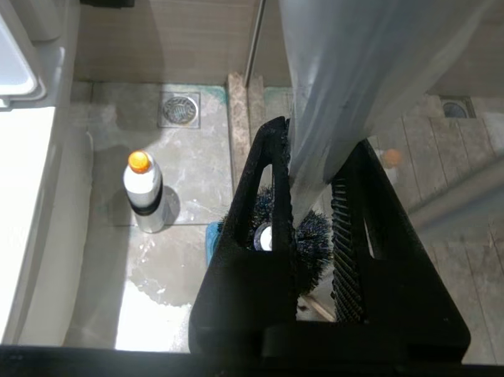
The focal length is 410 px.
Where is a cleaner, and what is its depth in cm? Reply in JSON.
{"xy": [141, 174], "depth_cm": 64.5}
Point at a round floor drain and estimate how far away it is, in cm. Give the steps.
Pixel: (180, 110)
Edge pixels: (162, 110), (197, 110)
Span in pixels = 197 - 162 = 35 px
Physical span: about 8.5 cm
Distance from the camera = focal length * physical span / span in pixels = 410 * 8.5 / 35 = 99.6 cm
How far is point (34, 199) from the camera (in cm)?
44.3
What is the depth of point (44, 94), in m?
0.478
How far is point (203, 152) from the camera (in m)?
0.954
